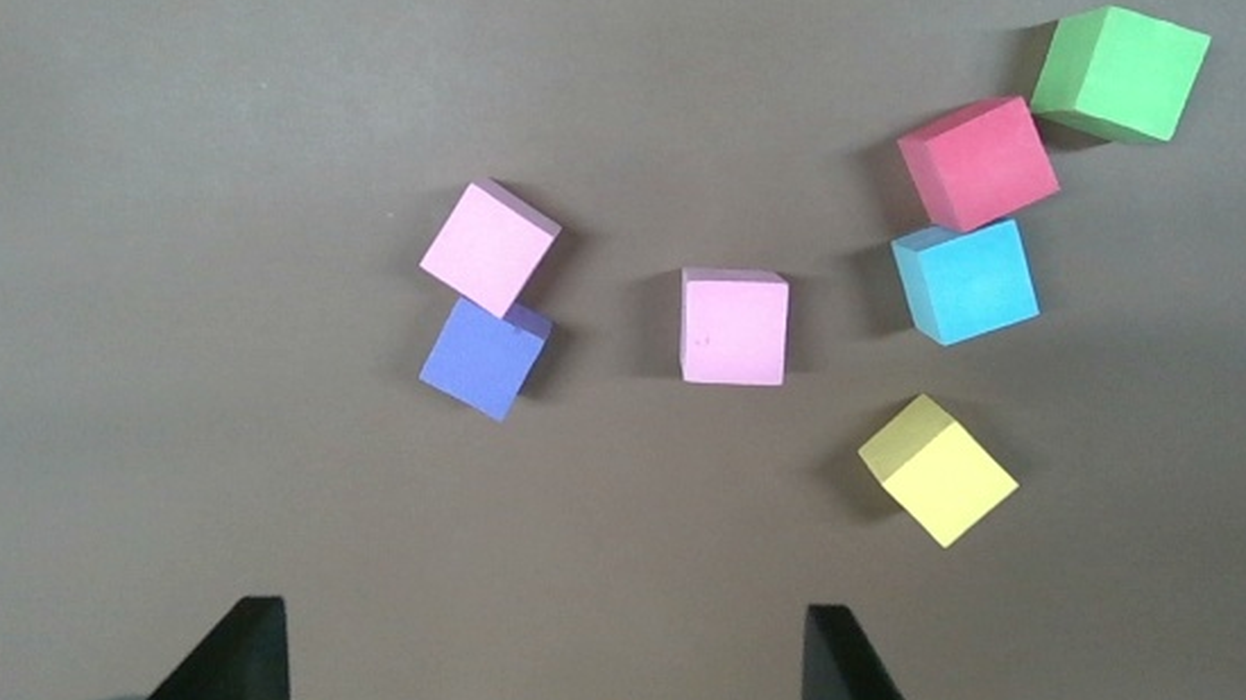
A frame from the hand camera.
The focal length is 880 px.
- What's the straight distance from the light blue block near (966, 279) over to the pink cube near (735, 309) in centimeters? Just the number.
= 13.7
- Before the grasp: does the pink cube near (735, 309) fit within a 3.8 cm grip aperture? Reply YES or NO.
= NO
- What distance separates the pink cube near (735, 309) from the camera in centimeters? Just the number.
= 52.6
